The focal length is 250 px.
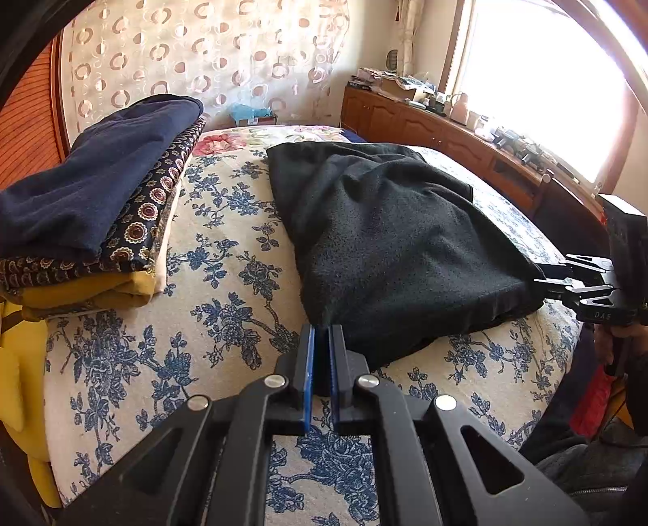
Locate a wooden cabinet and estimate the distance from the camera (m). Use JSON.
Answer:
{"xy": [445, 132], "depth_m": 1.222}

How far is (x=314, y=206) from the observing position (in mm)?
212

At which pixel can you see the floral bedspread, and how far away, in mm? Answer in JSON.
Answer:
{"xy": [227, 291], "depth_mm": 166}

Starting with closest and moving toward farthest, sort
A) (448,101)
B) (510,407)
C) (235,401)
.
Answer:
(235,401)
(510,407)
(448,101)

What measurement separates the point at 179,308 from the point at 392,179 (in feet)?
0.73

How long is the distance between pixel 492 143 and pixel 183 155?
157.6 centimetres

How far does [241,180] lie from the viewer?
27.2 centimetres

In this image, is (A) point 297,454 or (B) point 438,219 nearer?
(A) point 297,454

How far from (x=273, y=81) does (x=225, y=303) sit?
2.08m

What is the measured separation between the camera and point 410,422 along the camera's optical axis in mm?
55

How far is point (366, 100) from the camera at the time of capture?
1.69 m

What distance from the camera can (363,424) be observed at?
0.06m

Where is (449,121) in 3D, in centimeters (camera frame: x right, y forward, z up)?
(82.8, 125.3, 96.3)

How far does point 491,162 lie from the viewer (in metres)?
1.04

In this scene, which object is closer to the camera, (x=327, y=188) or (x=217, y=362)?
(x=217, y=362)

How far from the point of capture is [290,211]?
0.734 ft

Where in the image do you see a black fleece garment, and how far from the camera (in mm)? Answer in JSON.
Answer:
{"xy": [389, 242], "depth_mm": 171}

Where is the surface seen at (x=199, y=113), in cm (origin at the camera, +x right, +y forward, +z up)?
(-16.6, 25.8, 21.0)

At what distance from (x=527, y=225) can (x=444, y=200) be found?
0.897 ft

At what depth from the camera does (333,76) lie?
1682mm
